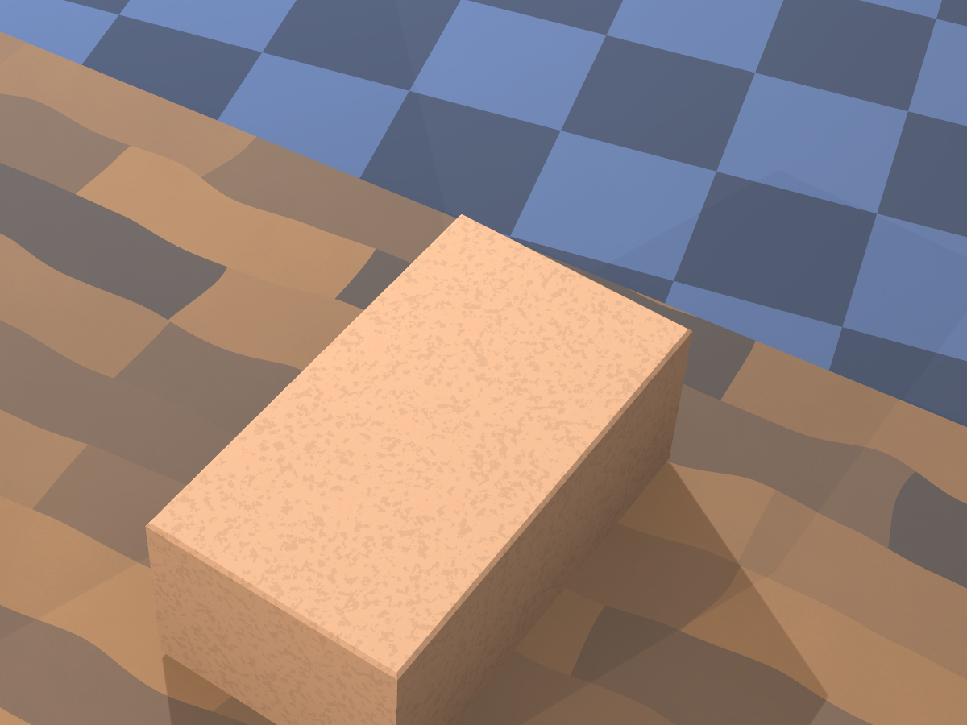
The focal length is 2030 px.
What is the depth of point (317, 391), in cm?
40.9
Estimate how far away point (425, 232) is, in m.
0.50
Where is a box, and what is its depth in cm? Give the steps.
Pixel: (419, 490)
Opposite edges: (239, 700), (582, 275)
Apparent size = sqrt((582 - 239)^2 + (700 - 275)^2) = 546 px
True size: about 11.4 cm
Distance = focal length * true size / apparent size = 2030 * 11.4 / 546 = 42.4 cm
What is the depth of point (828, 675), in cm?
42.2
